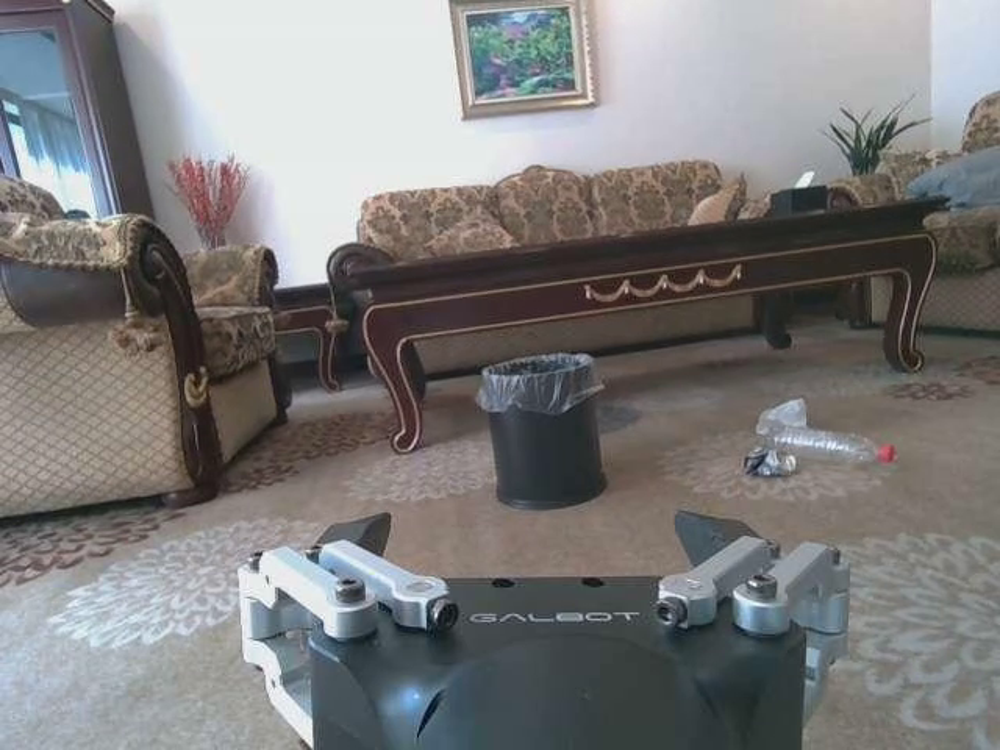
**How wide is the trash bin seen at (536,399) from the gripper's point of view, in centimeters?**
19.9 cm

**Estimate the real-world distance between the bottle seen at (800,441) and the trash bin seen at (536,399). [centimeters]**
56.0 cm

